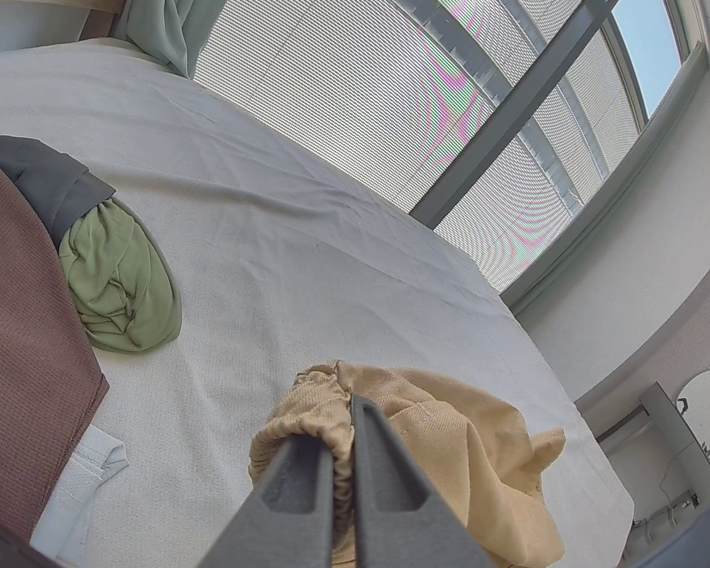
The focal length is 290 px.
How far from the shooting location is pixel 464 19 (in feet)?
2.95

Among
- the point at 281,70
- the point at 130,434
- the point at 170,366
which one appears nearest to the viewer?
the point at 130,434

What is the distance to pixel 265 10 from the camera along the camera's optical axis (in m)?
0.72

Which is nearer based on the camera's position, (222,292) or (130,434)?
(130,434)

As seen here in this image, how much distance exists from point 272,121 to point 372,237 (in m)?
0.70

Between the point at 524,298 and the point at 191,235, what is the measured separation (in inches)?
82.25

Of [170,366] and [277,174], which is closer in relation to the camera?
[170,366]

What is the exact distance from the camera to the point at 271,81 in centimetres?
91.0

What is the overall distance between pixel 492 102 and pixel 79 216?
1.61 metres

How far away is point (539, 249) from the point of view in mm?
1857

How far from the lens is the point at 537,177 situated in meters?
1.45

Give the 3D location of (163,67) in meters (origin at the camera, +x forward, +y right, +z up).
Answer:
(0.651, -0.606, 0.673)

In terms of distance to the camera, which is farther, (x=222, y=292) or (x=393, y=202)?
(x=393, y=202)

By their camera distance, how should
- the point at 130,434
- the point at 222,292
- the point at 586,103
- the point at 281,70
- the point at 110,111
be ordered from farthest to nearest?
the point at 586,103 > the point at 281,70 > the point at 110,111 > the point at 222,292 > the point at 130,434

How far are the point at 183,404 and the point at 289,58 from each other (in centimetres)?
114.5

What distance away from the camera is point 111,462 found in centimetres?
13.2

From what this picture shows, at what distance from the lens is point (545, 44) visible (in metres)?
1.03

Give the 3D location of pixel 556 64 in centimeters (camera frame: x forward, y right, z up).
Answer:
(101.5, 101.7, 103.2)

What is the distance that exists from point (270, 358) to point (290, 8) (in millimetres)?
1137

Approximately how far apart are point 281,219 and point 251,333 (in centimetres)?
26.7

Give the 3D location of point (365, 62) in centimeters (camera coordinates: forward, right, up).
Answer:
(95.1, 5.3, 86.3)

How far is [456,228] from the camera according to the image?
1549mm

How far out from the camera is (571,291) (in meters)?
1.71
